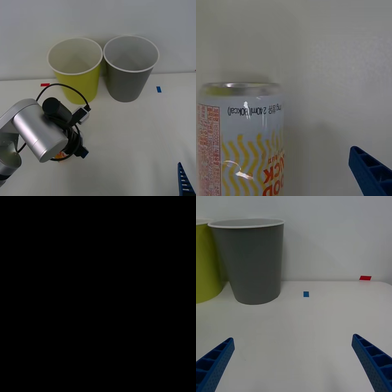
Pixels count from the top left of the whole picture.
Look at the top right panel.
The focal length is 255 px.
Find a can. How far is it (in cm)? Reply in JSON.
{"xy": [242, 179], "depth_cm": 13.5}
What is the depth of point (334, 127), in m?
0.173
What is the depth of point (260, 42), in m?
0.177
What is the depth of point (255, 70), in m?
0.179
